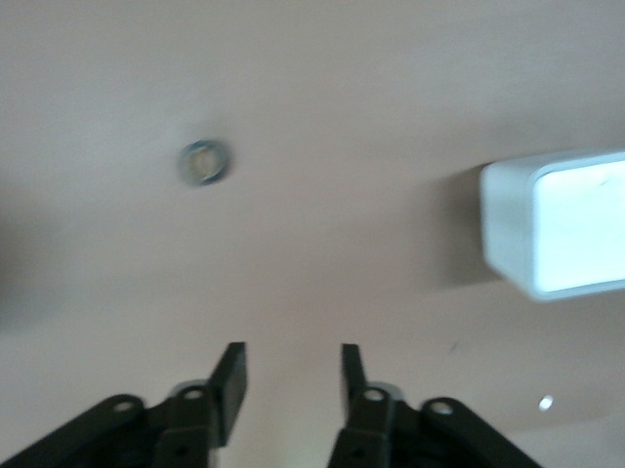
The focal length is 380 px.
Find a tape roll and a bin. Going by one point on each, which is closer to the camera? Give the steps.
Tape roll: at (204, 163), depth ≈ 47.3 cm
Bin: at (552, 224), depth ≈ 38.3 cm
Compare the depths: 38.3 < 47.3
Answer: bin
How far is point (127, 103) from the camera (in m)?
0.452
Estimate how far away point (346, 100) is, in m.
0.459
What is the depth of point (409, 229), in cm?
50.4
